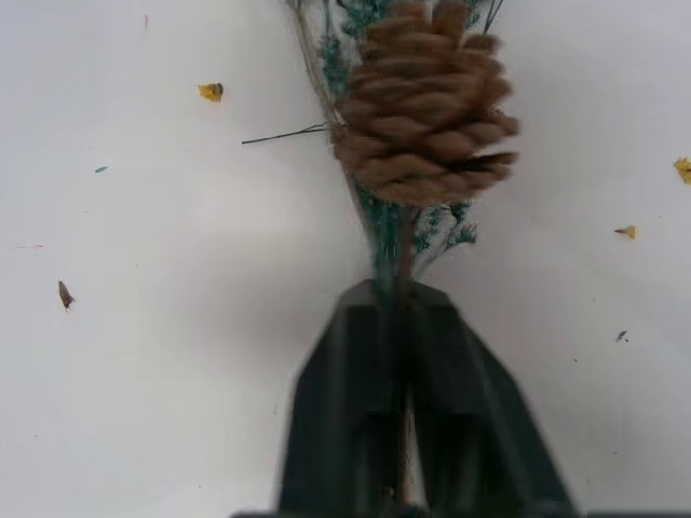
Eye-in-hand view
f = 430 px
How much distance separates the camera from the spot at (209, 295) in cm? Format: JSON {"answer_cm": 11.4}
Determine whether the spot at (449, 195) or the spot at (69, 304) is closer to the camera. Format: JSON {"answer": "spot at (449, 195)"}
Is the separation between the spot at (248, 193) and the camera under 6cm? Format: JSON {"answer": false}
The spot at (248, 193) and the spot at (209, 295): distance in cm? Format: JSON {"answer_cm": 3.0}
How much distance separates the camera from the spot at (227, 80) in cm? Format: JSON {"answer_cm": 12.7}
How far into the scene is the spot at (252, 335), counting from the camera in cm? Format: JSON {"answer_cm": 11.0}
